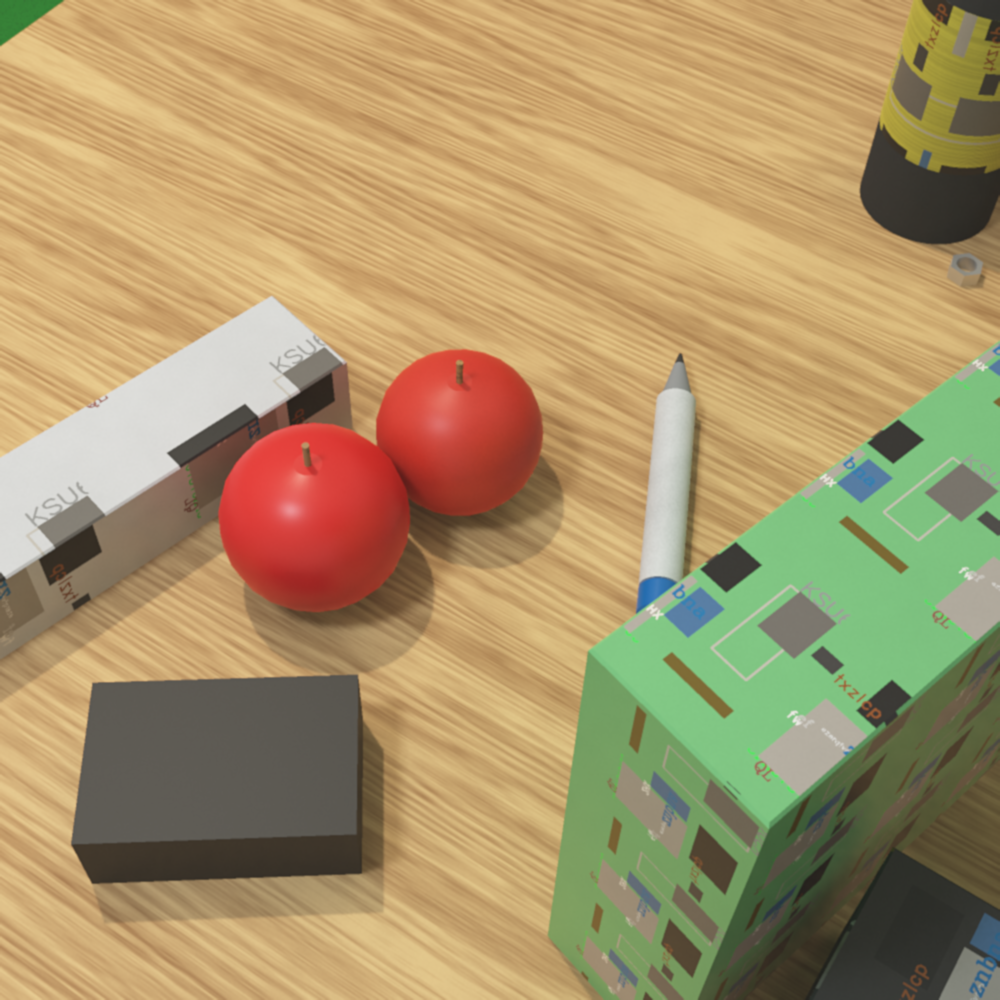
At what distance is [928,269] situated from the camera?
2.095ft

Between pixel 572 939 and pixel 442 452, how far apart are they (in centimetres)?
17.1

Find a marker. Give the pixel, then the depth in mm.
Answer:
[668,488], 545 mm

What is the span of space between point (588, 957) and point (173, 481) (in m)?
0.218

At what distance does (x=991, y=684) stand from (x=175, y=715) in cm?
24.9

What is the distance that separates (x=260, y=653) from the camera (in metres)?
0.517

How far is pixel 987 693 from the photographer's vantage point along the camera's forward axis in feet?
1.235

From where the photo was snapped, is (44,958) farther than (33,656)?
No

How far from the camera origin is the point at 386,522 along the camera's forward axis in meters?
0.495

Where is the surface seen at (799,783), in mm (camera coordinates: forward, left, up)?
(298, -61, -58)

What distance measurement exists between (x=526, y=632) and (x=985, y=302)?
0.260 metres

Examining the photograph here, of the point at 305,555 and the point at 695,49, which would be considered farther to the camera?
the point at 695,49

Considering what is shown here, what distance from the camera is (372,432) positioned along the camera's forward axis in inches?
22.73

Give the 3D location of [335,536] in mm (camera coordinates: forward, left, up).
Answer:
(484, 55, -12)

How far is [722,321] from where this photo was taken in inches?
24.30

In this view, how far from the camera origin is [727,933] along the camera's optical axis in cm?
34.3

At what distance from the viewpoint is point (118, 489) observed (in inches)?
20.03

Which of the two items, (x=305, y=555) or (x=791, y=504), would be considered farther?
(x=305, y=555)
